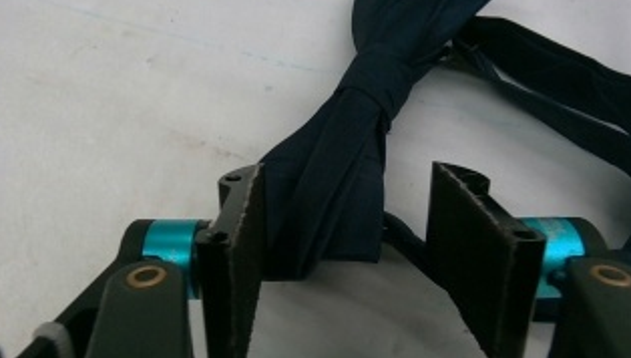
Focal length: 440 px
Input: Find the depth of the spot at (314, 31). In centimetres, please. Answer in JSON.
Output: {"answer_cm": 15.5}
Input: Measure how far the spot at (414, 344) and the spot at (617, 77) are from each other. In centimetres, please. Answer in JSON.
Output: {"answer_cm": 8.3}
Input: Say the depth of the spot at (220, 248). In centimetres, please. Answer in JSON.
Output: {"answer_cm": 6.6}
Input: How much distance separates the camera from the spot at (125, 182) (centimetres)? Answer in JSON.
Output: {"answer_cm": 14.4}
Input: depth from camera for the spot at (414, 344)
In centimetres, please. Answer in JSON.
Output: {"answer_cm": 10.9}
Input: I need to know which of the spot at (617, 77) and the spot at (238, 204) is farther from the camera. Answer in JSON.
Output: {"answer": "spot at (617, 77)"}
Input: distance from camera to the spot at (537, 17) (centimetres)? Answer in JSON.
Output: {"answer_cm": 14.3}
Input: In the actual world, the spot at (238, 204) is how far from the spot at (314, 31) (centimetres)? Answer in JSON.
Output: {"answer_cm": 9.7}
